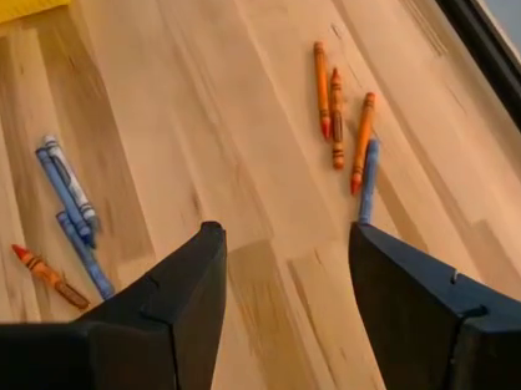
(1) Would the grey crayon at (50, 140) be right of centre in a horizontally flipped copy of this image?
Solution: Yes
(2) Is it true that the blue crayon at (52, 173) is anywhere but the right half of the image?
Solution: Yes
